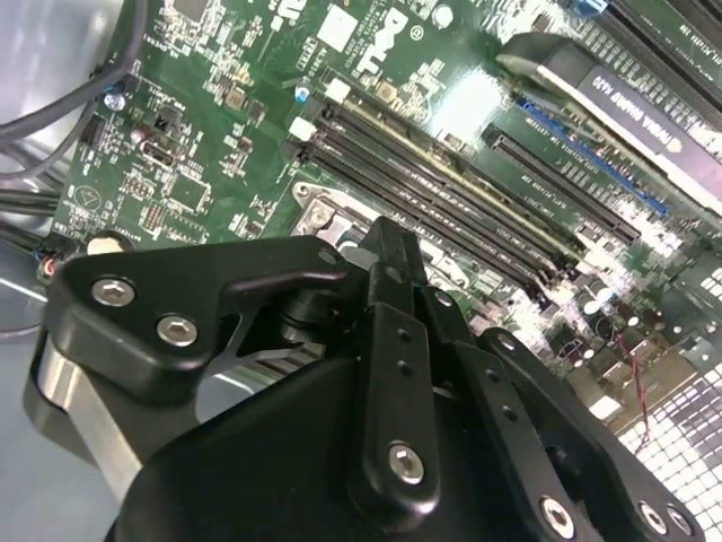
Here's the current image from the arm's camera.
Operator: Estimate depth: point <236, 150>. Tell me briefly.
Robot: Measured from the camera, point <236, 150> is 20.3 centimeters away.
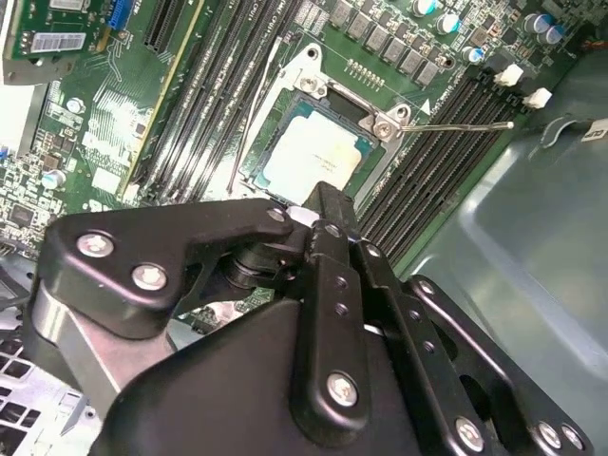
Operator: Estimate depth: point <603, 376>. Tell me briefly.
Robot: Measured from the camera, point <603, 376> is 12.1 centimeters away.
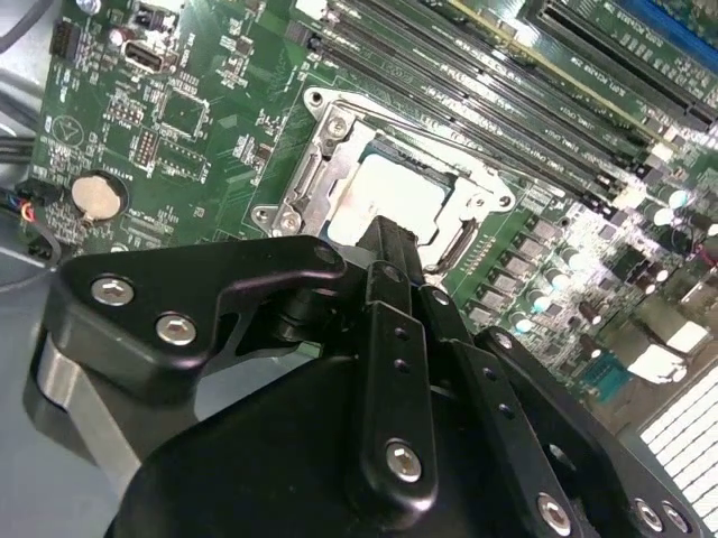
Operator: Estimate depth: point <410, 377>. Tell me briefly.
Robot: Measured from the camera, point <410, 377> is 8.1 centimeters away.
